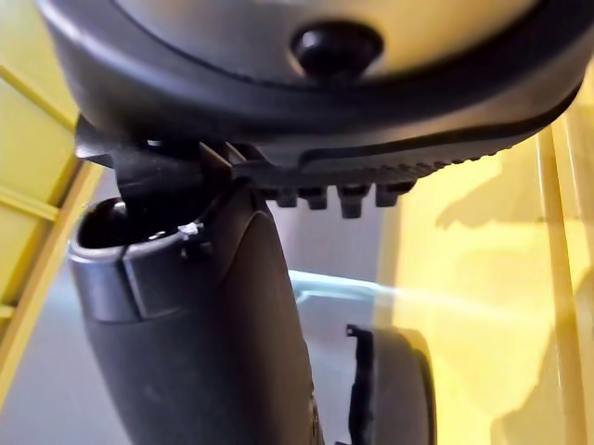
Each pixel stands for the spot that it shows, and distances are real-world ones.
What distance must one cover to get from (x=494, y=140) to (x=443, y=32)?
30 mm

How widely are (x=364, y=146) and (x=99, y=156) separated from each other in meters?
0.060

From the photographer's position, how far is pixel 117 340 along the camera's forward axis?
0.055m

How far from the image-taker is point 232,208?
63 mm

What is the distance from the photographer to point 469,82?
4.9 cm

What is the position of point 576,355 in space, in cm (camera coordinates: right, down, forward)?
(12.9, 6.1, 12.8)

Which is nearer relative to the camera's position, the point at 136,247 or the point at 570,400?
the point at 136,247

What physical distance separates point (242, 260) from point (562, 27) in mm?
72

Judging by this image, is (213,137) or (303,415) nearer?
(213,137)

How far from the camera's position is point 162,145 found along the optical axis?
0.205 ft

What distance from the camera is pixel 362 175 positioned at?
80 mm

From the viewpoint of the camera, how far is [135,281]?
0.052 metres

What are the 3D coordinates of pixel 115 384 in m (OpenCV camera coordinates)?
(-0.039, 0.033, 0.058)

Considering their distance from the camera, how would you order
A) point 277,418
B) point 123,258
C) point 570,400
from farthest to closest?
point 570,400 → point 277,418 → point 123,258

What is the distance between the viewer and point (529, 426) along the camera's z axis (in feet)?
0.448

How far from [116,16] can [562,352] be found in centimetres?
20.5

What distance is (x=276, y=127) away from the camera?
0.186 ft

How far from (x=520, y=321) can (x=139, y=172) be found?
198 millimetres

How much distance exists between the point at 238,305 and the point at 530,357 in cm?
17.0

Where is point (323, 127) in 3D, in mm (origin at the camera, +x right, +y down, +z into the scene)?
(4, -20, 56)

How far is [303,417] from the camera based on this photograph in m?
0.083

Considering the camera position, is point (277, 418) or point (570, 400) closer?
point (277, 418)

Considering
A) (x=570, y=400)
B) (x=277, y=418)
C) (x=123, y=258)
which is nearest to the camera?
(x=123, y=258)
